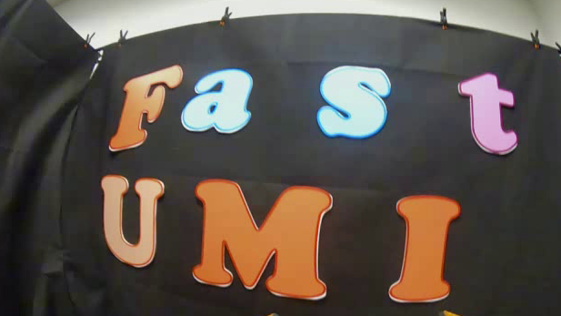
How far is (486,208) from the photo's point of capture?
640mm

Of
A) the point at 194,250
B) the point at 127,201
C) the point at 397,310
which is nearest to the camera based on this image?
the point at 397,310

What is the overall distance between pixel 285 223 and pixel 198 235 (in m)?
0.244

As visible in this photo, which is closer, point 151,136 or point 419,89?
point 419,89

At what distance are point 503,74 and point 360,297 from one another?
0.979 metres

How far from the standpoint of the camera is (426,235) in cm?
63.6

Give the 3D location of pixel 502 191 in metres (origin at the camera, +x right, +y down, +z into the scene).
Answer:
(0.605, 0.092, 0.652)

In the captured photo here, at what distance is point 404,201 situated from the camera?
67.9 cm

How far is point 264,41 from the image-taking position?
3.263 ft

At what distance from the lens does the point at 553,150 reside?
681 millimetres

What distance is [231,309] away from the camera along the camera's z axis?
2.179ft

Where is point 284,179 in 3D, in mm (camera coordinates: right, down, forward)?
(8, 60, 760)

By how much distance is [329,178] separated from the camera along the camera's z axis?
738mm

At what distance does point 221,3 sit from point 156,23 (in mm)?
545

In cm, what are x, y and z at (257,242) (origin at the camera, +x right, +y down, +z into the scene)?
(-6.5, 23.2, 70.3)

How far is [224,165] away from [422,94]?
61.9 cm

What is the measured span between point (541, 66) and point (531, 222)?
80.3 cm

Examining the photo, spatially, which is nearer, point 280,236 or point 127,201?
point 280,236

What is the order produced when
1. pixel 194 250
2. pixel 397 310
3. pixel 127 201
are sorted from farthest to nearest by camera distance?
pixel 127 201 → pixel 194 250 → pixel 397 310

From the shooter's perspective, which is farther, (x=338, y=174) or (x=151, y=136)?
(x=151, y=136)

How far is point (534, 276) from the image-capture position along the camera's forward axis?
0.541 metres

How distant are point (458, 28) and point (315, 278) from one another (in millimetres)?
1147

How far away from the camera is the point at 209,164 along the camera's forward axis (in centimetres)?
82.8
